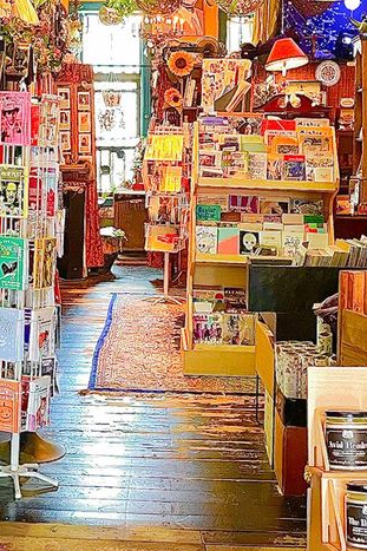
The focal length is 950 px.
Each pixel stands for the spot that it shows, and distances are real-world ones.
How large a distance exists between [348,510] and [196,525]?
9.54ft

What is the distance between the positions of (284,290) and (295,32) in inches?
217

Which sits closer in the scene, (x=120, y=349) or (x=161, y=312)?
(x=120, y=349)

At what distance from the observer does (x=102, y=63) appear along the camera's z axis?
1482 cm

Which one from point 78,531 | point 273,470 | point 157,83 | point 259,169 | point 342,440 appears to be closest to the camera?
point 342,440

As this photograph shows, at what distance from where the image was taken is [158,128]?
10.5 meters

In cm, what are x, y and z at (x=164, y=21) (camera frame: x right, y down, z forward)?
(-17, -233, 869)

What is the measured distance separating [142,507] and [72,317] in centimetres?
486

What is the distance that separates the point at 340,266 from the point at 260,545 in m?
1.62

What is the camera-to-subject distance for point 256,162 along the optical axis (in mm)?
7275

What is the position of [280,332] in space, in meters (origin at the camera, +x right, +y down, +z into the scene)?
(0.53, 0.31, 5.26)

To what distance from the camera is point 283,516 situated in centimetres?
465

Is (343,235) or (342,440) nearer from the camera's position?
(342,440)

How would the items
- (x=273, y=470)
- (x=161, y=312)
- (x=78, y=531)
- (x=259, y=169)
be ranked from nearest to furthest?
(x=78, y=531) < (x=273, y=470) < (x=259, y=169) < (x=161, y=312)

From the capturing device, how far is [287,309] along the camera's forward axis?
5.16 metres

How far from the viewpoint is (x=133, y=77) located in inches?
584

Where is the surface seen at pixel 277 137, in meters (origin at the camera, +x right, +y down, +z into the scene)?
(0.72, -1.05, 7.26)

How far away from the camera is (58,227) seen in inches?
201

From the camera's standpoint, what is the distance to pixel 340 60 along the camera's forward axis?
10125 mm

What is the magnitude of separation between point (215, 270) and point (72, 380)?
4.73 feet

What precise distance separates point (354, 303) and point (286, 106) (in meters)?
7.58

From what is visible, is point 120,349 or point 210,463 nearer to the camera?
point 210,463

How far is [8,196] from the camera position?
182 inches
